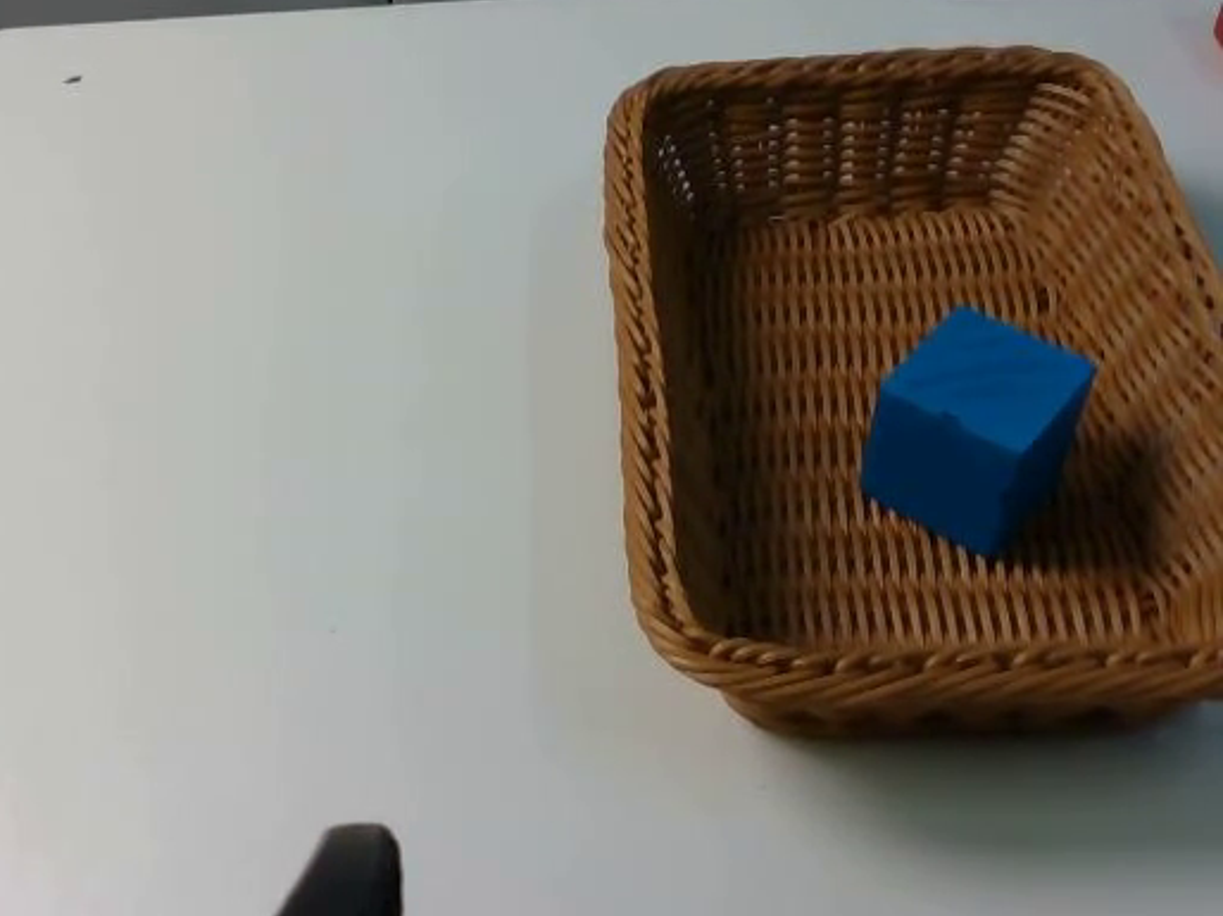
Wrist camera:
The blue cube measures 6.7 centimetres across.
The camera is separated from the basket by 47.5 centimetres.
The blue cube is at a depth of 45.9 centimetres.
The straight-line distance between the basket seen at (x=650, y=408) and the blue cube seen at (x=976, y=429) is 10.1 centimetres.
